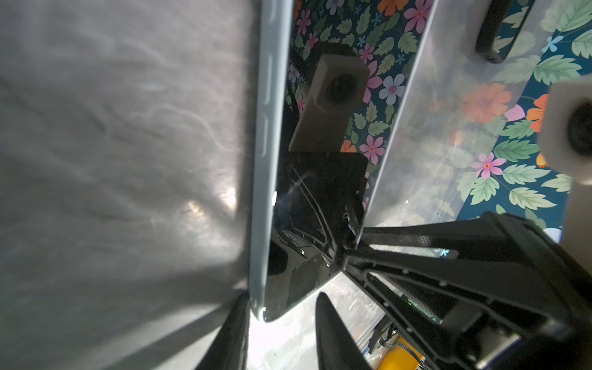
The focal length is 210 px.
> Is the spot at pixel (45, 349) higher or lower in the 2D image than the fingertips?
lower
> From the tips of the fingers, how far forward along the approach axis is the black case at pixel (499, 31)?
4.6 in
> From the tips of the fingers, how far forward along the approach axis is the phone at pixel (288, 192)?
0.4 in
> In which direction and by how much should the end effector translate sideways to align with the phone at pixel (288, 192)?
right by 0.1 in
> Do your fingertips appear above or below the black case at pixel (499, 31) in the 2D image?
below
